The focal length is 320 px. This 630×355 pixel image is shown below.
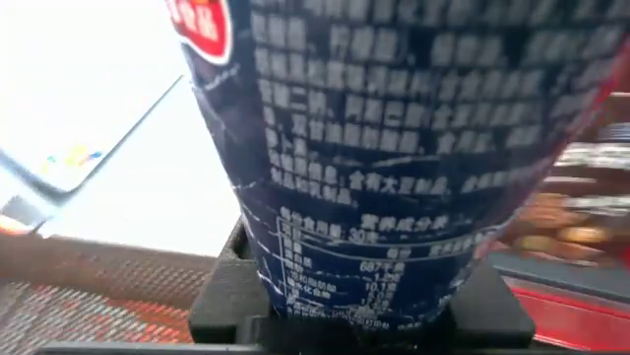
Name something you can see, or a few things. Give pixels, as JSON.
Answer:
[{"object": "can", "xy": [395, 169]}]

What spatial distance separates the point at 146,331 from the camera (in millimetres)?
364

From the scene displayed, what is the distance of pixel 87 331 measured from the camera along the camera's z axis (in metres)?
0.369

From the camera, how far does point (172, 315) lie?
14.65 inches

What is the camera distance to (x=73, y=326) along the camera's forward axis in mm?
373

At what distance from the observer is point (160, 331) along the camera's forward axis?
1.190 ft

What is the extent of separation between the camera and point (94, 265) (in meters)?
0.360
